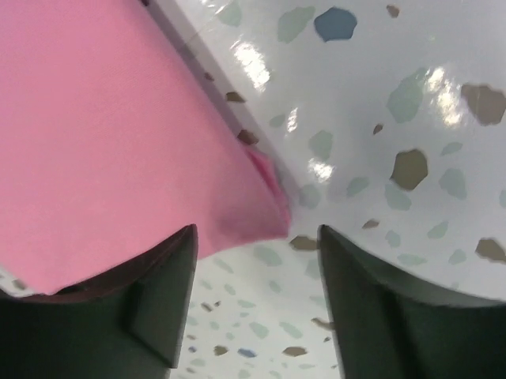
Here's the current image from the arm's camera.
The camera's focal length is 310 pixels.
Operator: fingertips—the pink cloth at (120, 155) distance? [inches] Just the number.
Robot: 3.1
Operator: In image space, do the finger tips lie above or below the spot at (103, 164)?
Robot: below
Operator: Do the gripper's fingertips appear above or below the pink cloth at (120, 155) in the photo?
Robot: below
